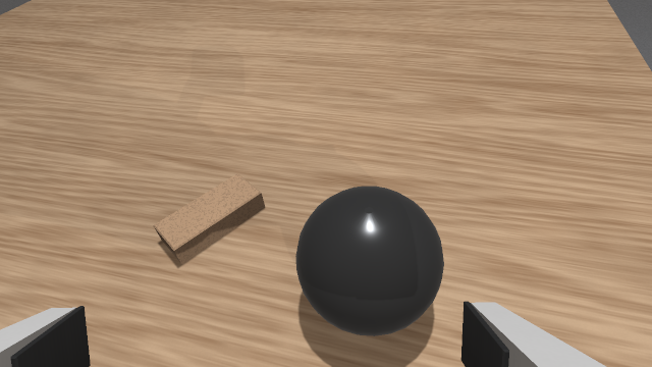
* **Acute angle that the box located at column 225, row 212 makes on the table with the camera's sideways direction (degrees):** 44 deg
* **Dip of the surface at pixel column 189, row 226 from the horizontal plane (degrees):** 0 deg
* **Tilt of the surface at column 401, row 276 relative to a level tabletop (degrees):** 50 deg
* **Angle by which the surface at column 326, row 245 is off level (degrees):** 37 deg
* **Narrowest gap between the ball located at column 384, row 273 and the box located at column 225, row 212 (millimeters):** 58mm
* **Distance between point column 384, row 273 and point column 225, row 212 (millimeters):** 119mm
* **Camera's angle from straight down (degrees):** 46 deg
